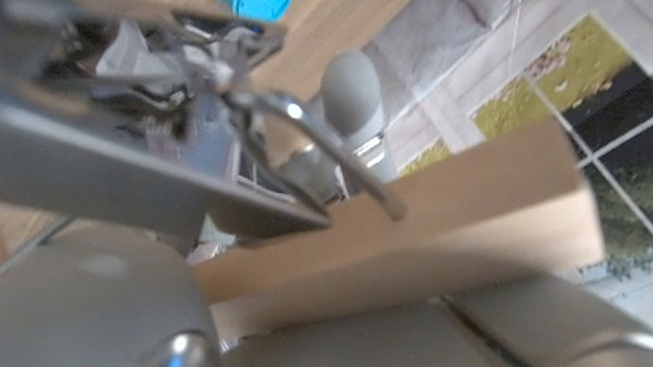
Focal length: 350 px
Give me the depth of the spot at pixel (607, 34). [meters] I'd estimate 0.454 m.
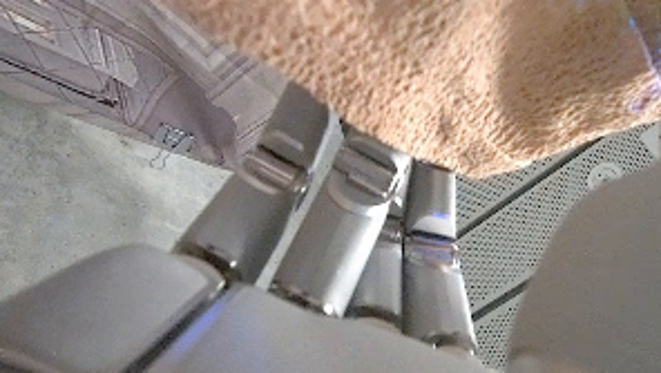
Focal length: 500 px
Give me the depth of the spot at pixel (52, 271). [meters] I'd estimate 0.687 m.
